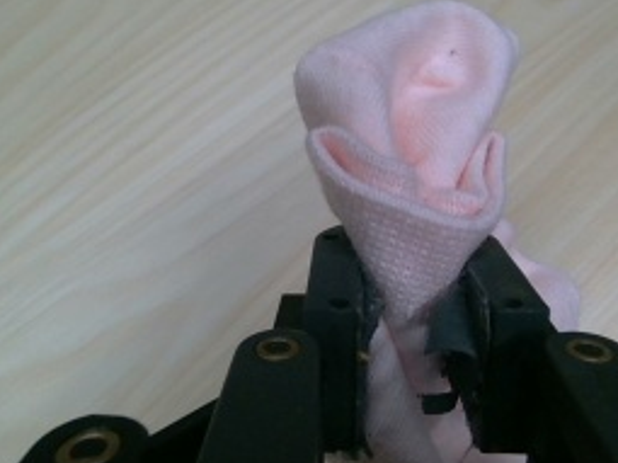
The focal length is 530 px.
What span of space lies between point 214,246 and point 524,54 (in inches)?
5.90

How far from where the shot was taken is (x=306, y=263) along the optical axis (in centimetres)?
18.6

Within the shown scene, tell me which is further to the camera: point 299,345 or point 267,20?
point 267,20

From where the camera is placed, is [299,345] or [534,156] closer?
[299,345]

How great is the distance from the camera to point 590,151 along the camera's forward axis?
0.203 m

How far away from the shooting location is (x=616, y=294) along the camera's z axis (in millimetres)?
184

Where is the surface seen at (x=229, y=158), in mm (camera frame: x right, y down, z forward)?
(-29, -27, 198)

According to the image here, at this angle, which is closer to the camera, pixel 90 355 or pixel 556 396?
pixel 556 396

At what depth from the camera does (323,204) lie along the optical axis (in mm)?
193

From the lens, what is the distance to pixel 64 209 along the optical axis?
7.51 inches

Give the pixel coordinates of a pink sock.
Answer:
(413, 158)

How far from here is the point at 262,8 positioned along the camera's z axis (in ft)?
0.721

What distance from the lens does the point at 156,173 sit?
0.642 ft

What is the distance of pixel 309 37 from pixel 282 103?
0.107 feet

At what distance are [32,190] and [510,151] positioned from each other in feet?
0.578

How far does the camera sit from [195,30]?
0.707 ft

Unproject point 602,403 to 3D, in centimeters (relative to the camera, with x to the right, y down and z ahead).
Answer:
(3.4, 2.0, 5.7)

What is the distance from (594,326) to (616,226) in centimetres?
4.1
